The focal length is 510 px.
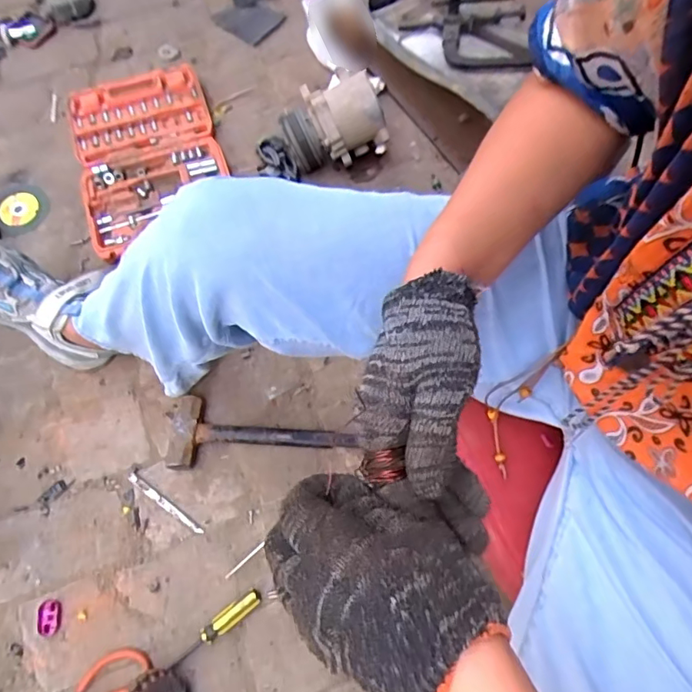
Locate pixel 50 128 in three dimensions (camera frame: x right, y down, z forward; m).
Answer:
(-0.583, -0.428, 1.005)

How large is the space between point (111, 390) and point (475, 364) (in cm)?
66.0

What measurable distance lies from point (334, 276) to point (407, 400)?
6.23 inches

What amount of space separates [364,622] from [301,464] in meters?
0.524

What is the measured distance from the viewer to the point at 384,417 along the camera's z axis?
0.273m

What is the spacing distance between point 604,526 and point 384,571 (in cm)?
25.7

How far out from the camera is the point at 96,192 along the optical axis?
0.904 m

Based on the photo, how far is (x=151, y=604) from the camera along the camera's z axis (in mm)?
664

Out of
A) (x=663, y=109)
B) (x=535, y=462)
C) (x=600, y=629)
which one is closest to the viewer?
(x=663, y=109)

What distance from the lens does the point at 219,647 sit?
2.123ft

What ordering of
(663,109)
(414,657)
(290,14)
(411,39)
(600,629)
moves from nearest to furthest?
(414,657) → (663,109) → (600,629) → (411,39) → (290,14)

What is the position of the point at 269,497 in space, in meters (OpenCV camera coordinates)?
(-0.107, 0.212, 0.716)

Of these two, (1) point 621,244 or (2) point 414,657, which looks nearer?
(2) point 414,657

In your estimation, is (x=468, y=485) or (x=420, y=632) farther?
(x=468, y=485)

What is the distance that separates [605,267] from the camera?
1.060ft

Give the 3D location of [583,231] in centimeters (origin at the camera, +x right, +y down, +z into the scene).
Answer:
(20.0, -9.7, 42.9)

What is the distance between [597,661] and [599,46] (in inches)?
15.59

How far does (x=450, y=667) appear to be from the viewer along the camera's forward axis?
195mm

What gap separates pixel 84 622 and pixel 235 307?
0.516 m

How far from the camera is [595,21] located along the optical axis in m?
0.301

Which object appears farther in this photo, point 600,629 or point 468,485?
point 600,629

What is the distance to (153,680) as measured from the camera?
23.39 inches

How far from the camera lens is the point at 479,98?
2.743 feet
